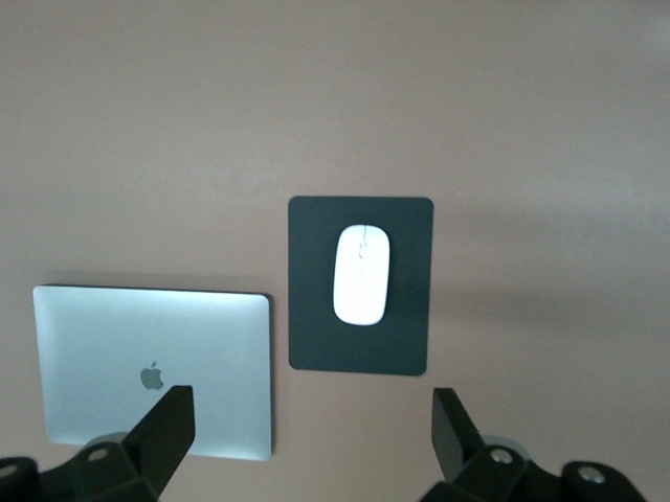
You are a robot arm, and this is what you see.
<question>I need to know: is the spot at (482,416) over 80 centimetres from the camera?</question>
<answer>no</answer>
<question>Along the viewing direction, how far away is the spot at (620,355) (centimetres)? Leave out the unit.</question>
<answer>45.4</answer>
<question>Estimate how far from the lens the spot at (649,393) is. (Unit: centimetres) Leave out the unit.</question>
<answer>45.6</answer>
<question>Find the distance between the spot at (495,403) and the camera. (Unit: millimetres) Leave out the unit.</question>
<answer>474</answer>
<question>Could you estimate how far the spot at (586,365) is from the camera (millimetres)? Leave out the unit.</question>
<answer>459</answer>
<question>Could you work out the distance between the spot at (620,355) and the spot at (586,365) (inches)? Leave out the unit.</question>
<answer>1.5</answer>
